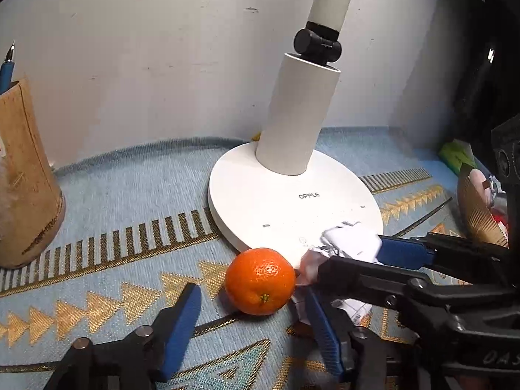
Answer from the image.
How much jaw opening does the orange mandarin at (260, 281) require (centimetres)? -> 3.6
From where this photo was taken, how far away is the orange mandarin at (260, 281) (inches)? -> 4.2
